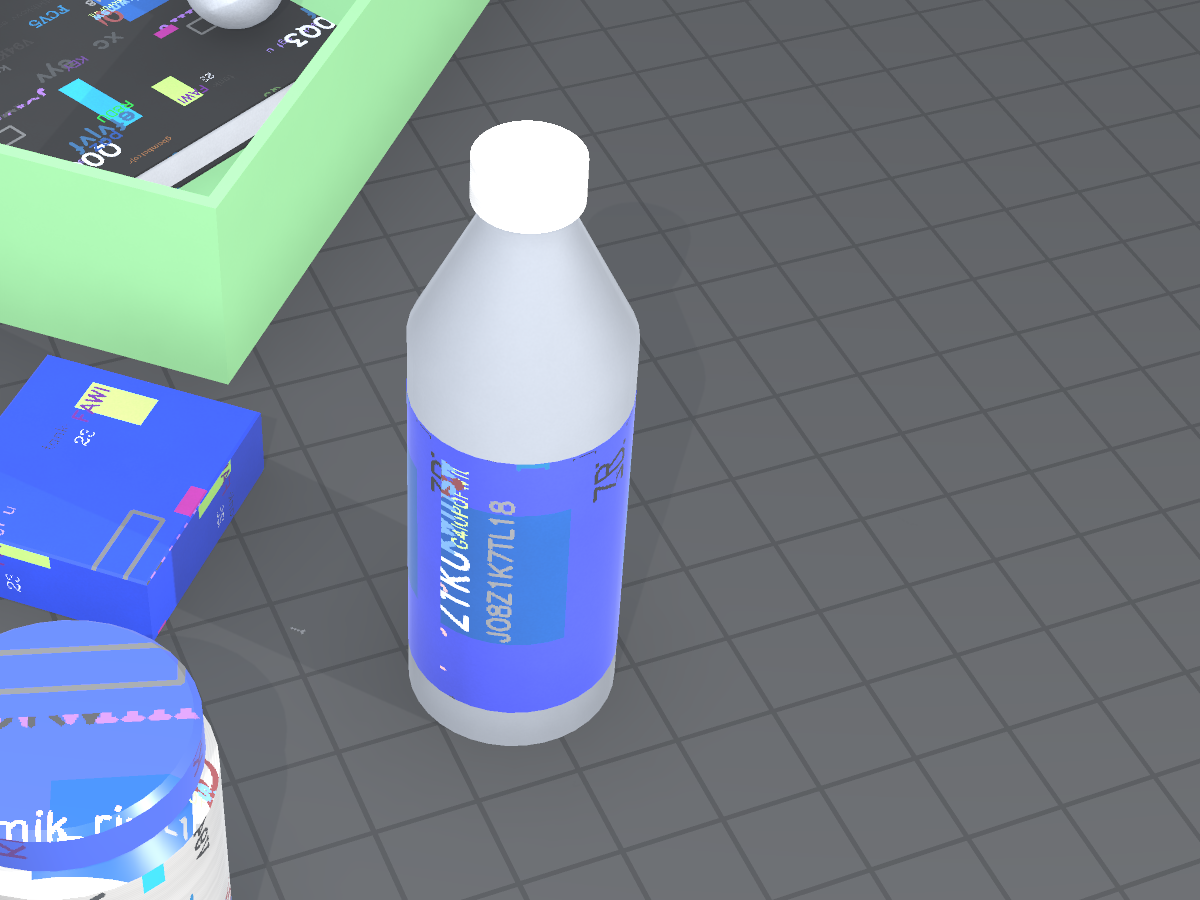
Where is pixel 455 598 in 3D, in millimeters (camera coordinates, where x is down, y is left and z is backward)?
(42, 40, -714)

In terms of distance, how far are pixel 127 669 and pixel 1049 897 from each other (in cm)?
27.0

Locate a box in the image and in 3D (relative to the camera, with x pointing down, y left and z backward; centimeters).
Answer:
(116, 492), at (1.3, 14.8, -78.3)

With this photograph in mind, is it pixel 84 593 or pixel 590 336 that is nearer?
pixel 590 336

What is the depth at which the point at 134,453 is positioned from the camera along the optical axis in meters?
0.795

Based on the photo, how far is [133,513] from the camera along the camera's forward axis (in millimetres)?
776

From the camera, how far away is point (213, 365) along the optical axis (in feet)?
2.808

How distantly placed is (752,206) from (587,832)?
11.78 inches

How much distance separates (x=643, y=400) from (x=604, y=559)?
0.157 m

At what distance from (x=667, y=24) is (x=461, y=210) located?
0.486 feet

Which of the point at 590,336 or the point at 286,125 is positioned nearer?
the point at 590,336

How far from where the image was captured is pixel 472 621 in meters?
0.717

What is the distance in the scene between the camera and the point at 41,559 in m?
0.764

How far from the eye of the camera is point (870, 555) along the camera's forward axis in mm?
816

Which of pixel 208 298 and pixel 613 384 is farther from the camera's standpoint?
pixel 208 298

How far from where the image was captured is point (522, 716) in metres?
0.742

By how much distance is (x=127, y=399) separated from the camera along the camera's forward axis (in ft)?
2.668

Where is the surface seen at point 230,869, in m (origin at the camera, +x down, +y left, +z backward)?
(0.117, 0.103, -0.714)
